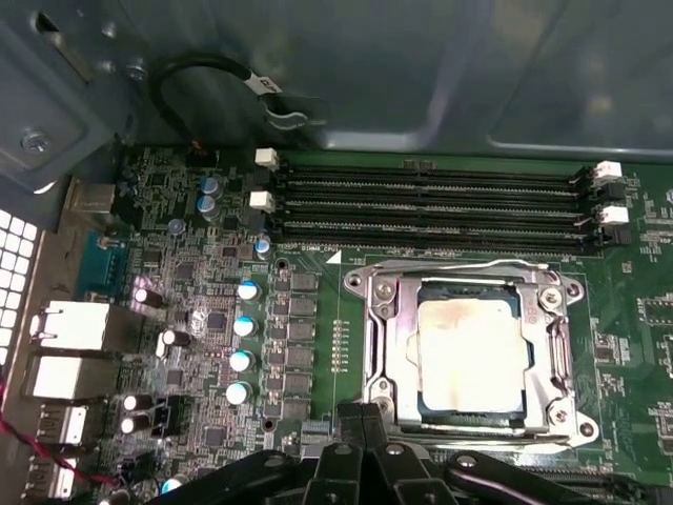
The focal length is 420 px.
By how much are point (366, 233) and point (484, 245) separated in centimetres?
5.2

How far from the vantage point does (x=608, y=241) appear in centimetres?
16.9

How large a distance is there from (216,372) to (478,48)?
6.12 inches

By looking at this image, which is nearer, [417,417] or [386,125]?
[417,417]

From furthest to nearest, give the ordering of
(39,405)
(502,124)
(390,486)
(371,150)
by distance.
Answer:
(371,150) > (502,124) > (39,405) > (390,486)

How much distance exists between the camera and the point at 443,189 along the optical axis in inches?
7.47

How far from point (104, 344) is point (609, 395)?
0.197 m

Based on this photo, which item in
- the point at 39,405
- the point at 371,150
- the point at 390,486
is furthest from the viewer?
the point at 371,150

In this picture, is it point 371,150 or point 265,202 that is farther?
point 371,150

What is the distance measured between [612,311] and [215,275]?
172 mm

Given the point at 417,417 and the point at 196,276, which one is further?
the point at 196,276

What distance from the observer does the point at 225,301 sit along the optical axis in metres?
0.180

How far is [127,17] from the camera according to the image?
0.129 m

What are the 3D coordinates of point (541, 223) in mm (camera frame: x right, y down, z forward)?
(92, -15, 185)

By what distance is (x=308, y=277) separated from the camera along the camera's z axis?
175 mm

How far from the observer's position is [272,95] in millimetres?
166

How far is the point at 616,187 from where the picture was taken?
173 millimetres

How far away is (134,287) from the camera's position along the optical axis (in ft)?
0.595

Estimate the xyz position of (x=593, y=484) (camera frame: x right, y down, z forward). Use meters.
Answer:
(0.098, 0.086, 0.156)

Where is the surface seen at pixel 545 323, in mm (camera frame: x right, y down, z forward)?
(86, 27, 170)

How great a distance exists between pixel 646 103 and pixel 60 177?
0.227m

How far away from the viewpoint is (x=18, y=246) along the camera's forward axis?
0.141 m

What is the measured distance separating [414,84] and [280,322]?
0.109 meters
